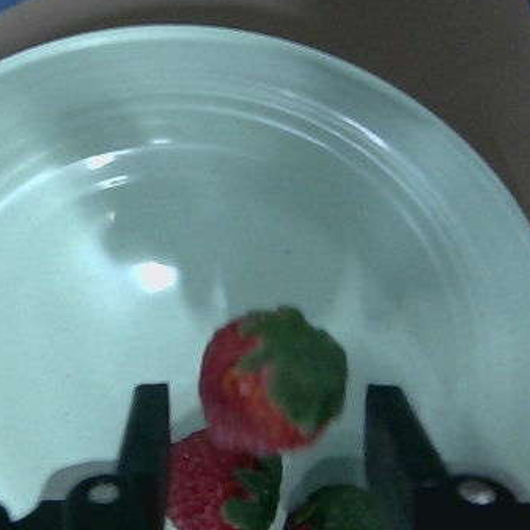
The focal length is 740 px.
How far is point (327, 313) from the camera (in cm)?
19.8
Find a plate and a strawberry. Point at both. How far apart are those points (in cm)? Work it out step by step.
Plate: pixel (40, 250), depth: about 19.5 cm
Strawberry: pixel (274, 368), depth: about 15.9 cm
Offset across the image: about 6.3 cm
Depth offset = 19.5 - 15.9 = 3.6 cm
Straight-line distance = sqrt(offset across the image^2 + depth offset^2) = sqrt(6.3^2 + 3.6^2) = 7.3 cm
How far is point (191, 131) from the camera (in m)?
0.183
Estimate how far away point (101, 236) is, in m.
0.194
